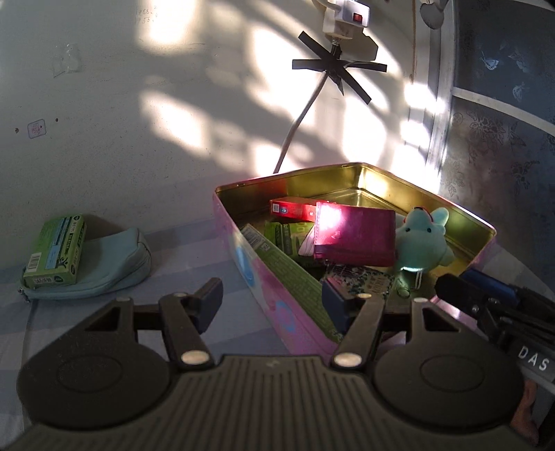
> Given 40 cm, is the magenta wallet at (357, 236) nearer the camera than that?
Yes.
> Give me the difference in range between the green box at (56, 252) and the pink tin box at (274, 298), the first being farther. No need to be exact.
4 cm.
> At what distance from the camera does the red box at (291, 210) appear? No need to be exact.
38 cm.
> Compare the depth of the light blue pouch at (104, 267) and the point at (453, 45); which is closer to the camera?
The light blue pouch at (104, 267).
